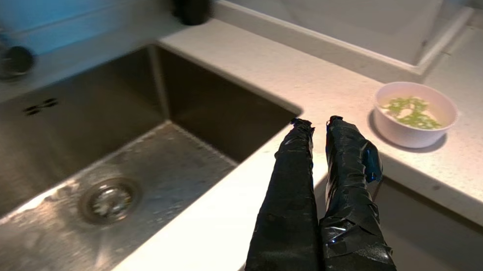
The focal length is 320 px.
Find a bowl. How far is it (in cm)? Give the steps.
Location: (412, 137)
Edge pixels: (375, 105), (451, 126)
Apparent size = sqrt((451 - 375)^2 + (126 - 105)^2) = 79 px
Real size ≈ 10.9 cm
Distance from the camera = focal length * real size / apparent size = 320 * 10.9 / 79 = 44.2 cm
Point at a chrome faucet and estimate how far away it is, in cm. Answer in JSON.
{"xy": [15, 59], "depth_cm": 47.2}
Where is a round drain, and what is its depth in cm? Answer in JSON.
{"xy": [111, 198], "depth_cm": 62.6}
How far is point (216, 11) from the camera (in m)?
0.730
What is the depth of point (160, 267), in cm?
31.2
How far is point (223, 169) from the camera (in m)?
0.694
